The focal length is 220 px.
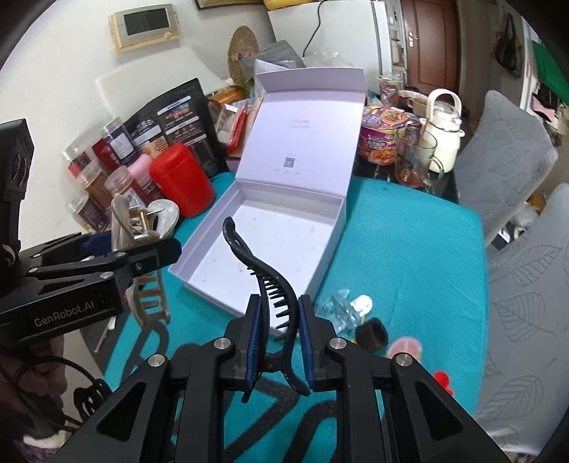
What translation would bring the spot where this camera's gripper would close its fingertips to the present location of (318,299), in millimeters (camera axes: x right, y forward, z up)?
(55, 178, -45)

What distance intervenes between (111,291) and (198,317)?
0.932 ft

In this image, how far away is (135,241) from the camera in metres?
0.120

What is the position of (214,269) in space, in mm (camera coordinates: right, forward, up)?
(-116, 376, -47)

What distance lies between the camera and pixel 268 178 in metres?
0.386

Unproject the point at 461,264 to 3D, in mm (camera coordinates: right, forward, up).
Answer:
(293, 263, -35)

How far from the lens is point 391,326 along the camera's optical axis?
25.6 cm

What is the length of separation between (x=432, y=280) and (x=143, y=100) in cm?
75.3

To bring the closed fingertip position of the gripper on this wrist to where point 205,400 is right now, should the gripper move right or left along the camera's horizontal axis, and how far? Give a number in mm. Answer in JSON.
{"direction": "left", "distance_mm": 21}

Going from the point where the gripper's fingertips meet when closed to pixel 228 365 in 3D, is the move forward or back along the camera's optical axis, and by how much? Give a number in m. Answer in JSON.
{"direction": "back", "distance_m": 0.061}

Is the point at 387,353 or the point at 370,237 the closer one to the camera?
the point at 387,353

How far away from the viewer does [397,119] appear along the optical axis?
372mm

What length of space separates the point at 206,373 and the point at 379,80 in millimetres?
824

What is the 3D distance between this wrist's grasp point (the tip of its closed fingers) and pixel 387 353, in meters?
0.198

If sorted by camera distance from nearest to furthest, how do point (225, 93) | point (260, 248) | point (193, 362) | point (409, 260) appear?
1. point (193, 362)
2. point (409, 260)
3. point (260, 248)
4. point (225, 93)

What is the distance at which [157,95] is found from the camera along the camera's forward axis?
1.416 ft

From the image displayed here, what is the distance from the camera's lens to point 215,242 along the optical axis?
16.19 inches

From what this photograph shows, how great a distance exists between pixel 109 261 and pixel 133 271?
0.059ft

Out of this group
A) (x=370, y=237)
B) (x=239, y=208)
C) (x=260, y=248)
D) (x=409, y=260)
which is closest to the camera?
(x=409, y=260)

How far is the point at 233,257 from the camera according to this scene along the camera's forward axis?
1.248 ft

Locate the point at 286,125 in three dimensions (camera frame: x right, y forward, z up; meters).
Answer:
(0.012, 0.380, 0.227)

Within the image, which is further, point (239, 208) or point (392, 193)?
point (239, 208)

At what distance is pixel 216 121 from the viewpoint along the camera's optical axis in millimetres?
477

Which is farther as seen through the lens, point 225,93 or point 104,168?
point 225,93

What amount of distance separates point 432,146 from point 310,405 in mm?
471

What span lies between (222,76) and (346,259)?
654 millimetres

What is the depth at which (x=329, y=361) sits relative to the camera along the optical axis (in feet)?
0.230
